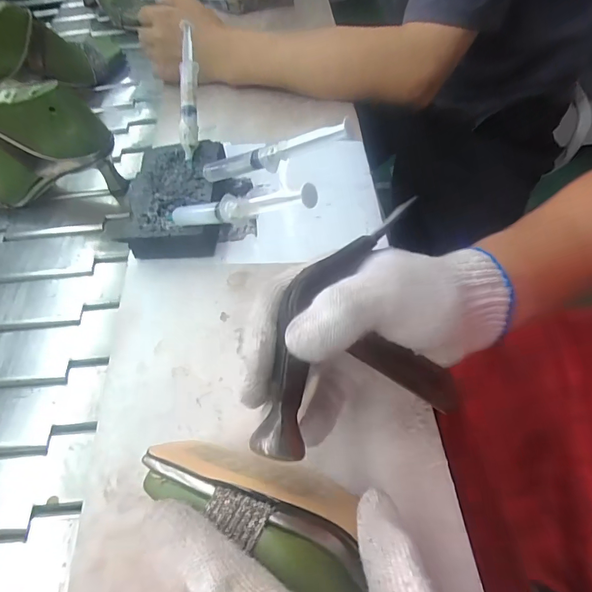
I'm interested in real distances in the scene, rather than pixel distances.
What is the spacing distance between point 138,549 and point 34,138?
0.420m

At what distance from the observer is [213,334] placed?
0.331 metres

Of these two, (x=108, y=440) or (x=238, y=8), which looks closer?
(x=108, y=440)

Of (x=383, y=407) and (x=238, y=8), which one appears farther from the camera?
(x=238, y=8)

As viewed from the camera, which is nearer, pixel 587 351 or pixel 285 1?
pixel 587 351

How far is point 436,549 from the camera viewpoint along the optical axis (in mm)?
244

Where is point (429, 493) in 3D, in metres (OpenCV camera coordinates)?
(0.089, 0.132, 0.261)

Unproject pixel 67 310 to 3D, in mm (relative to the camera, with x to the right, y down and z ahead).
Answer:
(-245, 16, 420)

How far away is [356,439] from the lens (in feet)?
0.902

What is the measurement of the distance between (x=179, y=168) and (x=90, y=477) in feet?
0.931

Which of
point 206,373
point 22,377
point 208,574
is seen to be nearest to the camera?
point 208,574

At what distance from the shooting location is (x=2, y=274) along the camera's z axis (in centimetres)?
45.4

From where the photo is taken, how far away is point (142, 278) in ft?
1.197

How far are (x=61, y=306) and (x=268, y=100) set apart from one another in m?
0.344

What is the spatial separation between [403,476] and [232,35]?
1.682ft

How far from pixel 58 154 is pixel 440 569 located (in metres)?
0.525

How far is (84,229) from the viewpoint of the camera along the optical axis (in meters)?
0.487

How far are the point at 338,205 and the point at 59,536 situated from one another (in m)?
0.374

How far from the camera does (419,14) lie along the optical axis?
0.434 m

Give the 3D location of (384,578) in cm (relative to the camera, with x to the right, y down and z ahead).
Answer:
(4.0, 12.6, 17.5)

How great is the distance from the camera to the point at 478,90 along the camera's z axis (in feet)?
2.064

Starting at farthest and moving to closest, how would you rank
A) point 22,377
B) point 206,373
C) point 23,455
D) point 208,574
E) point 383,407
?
point 22,377
point 23,455
point 206,373
point 383,407
point 208,574

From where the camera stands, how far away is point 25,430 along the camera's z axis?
0.355 metres
